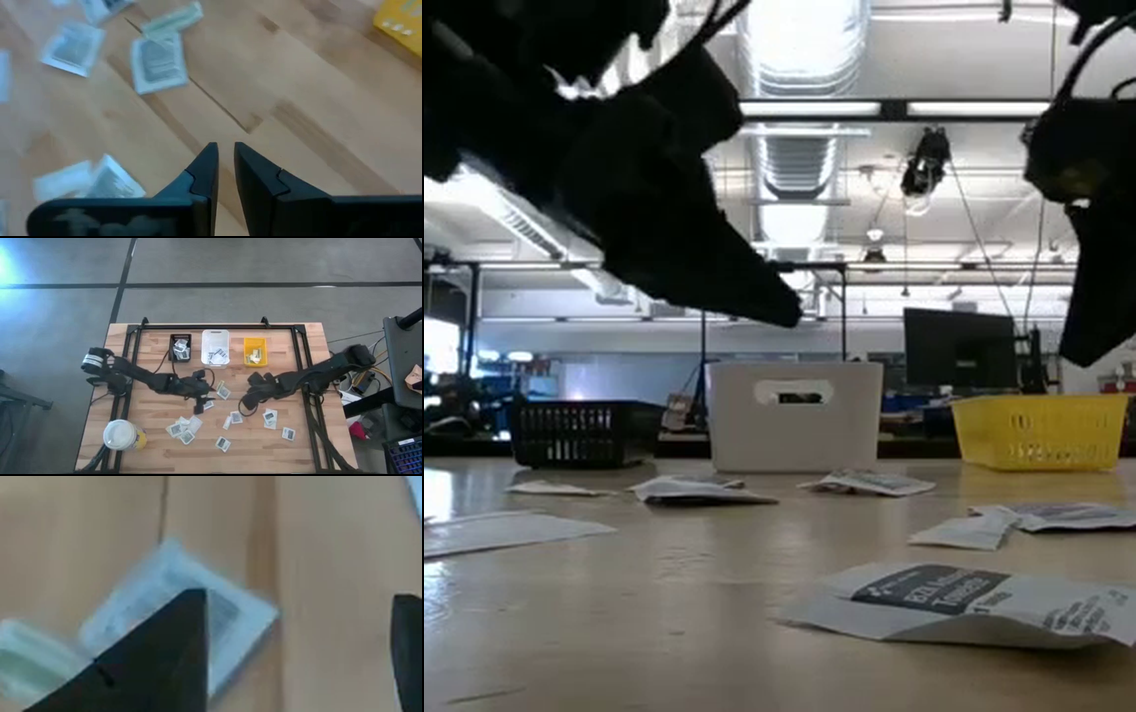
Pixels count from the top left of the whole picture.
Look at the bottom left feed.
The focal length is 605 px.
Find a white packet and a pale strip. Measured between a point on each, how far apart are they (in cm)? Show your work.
White packet: pixel (157, 586), depth ≈ 21.5 cm
Pale strip: pixel (28, 660), depth ≈ 20.0 cm
Gap across the image ≈ 4.7 cm
Depth gap = 21.5 - 20.0 = 1.5 cm
Total distance = √(gap across the image² + depth gap²) = √(4.7² + 1.5²) = 4.9 cm
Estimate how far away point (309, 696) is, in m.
0.191
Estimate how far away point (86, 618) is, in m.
0.209
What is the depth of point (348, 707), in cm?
18.8
